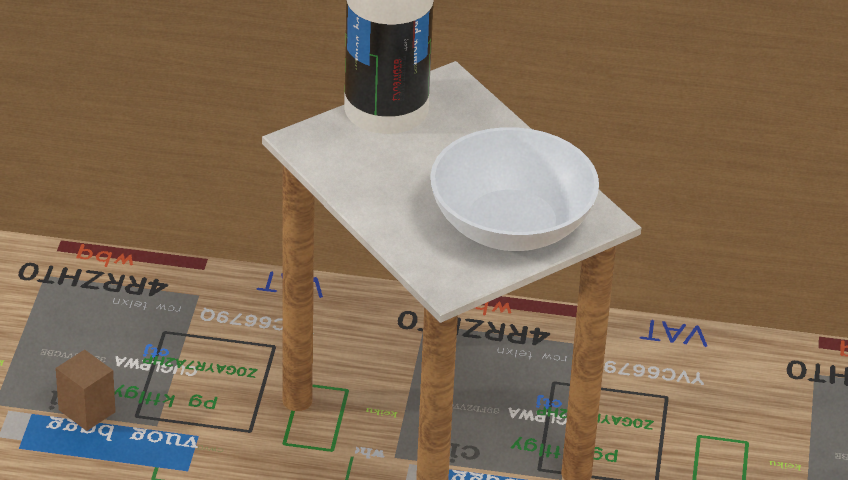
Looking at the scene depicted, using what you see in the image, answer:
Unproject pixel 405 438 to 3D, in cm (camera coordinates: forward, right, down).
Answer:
(198.9, -1.3, 14.4)

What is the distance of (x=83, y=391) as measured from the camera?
195.8 cm

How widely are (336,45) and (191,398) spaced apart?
164.8cm

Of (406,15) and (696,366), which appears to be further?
(696,366)

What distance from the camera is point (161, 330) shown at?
2.067 meters

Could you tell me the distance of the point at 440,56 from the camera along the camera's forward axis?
3.607 metres

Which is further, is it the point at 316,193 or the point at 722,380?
the point at 722,380

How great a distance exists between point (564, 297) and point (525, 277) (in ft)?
4.913

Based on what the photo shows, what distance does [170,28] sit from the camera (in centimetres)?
363.3

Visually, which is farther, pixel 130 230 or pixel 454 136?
pixel 130 230

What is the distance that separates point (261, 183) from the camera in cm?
339.7

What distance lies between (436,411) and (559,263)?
131 millimetres

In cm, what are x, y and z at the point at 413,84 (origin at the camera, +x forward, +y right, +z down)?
(184.8, -0.7, -10.5)

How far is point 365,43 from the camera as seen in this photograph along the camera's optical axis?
182.4cm

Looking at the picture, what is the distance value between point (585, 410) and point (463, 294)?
204 millimetres

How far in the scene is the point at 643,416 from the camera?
2.015 metres

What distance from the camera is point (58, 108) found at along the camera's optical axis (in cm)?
349.6
